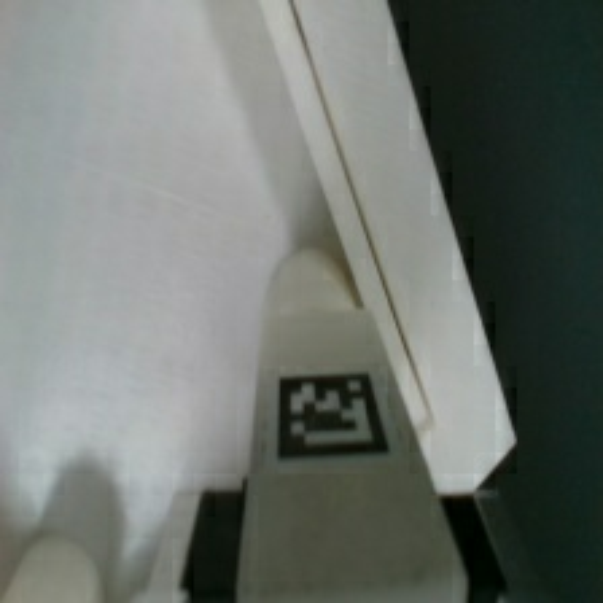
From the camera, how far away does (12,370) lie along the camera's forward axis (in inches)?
6.00

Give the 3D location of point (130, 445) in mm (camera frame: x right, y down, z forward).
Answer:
(-66, 31, 160)

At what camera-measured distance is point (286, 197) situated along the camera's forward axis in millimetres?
146

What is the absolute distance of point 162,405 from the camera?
0.16 meters

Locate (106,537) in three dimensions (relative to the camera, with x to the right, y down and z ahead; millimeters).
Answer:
(-78, 53, 166)

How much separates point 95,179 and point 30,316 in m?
0.04

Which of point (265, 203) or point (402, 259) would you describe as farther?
point (265, 203)

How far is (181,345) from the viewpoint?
0.15m

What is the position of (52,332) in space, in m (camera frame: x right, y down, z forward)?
(-0.090, 0.007, 0.151)

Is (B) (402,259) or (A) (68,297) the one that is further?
(A) (68,297)

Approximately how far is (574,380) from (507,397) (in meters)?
0.03

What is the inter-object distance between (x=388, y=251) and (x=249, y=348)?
0.06m

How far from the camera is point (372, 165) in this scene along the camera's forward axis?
119 millimetres

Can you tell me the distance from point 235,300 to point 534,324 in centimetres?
11.2

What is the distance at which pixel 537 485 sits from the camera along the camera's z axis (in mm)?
174

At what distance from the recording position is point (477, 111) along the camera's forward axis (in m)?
0.15

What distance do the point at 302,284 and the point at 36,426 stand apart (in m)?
0.10

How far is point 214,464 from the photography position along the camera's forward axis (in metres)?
0.16

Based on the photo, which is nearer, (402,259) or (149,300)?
(402,259)

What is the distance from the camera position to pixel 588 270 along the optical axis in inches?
6.25

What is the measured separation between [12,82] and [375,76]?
11.5cm
